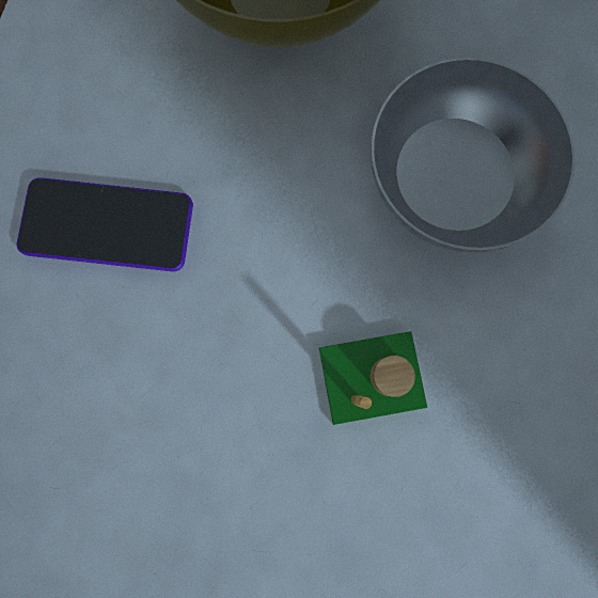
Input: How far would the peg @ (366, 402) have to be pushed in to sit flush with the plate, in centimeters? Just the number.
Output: 6.1
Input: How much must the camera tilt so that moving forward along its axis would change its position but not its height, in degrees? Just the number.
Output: 81
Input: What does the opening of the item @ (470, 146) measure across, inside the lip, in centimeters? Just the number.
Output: 16.3
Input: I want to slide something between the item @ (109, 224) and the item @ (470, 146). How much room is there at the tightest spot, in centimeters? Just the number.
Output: 16.1
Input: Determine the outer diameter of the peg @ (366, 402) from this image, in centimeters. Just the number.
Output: 0.8
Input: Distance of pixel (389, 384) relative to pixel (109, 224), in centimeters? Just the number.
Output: 27.8
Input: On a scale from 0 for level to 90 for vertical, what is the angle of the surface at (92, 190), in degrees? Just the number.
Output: 1
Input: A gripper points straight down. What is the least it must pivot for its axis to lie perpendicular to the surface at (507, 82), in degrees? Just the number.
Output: 75
